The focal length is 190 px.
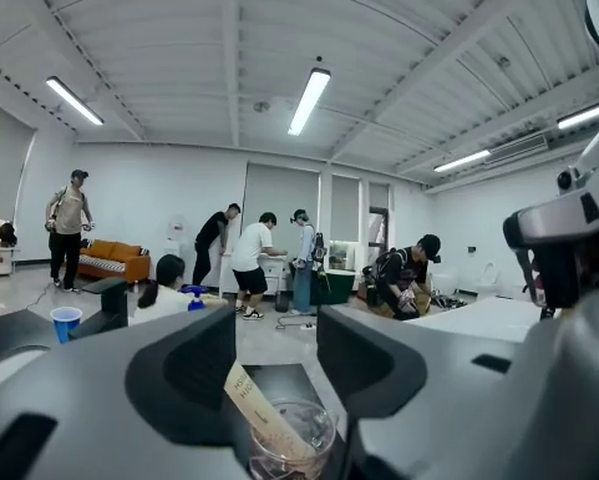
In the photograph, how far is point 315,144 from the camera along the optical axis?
10.747 ft

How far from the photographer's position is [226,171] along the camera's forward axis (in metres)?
3.176

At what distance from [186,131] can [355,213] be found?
3804mm

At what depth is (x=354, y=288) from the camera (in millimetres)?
3774

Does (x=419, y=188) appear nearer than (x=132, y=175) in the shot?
No

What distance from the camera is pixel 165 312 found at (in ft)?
3.010

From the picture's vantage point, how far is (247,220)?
11.108 feet

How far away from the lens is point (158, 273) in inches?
39.77

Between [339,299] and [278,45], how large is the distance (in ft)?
11.608

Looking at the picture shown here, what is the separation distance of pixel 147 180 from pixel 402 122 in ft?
14.600

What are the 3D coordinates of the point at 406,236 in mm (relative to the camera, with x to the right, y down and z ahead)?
(2647, -51, 4414)

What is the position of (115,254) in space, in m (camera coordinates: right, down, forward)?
(-3.046, 0.341, 2.298)

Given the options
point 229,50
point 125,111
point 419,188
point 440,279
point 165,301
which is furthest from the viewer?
point 419,188

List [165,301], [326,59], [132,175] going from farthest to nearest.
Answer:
[132,175], [326,59], [165,301]

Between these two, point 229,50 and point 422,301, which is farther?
point 422,301

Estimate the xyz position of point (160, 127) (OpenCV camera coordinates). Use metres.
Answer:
(-2.465, -1.978, 2.447)

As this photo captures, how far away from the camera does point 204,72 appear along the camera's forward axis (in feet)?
4.842

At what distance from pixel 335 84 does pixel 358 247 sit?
10.387 feet

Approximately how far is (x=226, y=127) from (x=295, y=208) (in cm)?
198.2

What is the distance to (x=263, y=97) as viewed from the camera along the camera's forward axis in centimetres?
194.1

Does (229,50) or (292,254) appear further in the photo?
(292,254)

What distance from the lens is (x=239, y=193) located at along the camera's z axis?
3286 millimetres

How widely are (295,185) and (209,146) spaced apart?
1862mm
